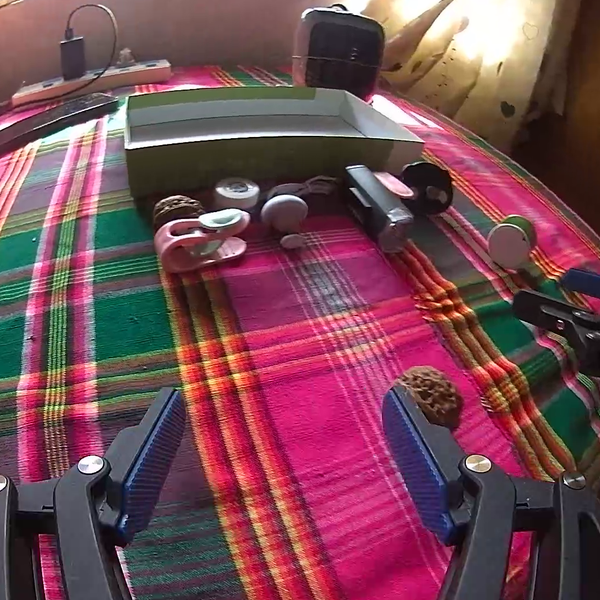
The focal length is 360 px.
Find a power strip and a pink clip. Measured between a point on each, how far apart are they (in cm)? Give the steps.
Power strip: at (152, 71), depth: about 43.1 cm
Pink clip: at (184, 244), depth: about 16.9 cm
Offset in the image plane: about 35.0 cm
Depth offset = 43.1 - 16.9 = 26.2 cm
Total distance = sqrt(offset in the image plane^2 + depth offset^2) = sqrt(35.0^2 + 26.2^2) = 43.7 cm
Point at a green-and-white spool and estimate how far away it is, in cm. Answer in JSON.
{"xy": [512, 239], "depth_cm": 20.8}
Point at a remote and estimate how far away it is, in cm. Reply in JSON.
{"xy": [95, 105], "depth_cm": 32.9}
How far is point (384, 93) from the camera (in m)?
0.550
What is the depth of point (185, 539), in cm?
9.7
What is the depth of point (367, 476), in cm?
12.0
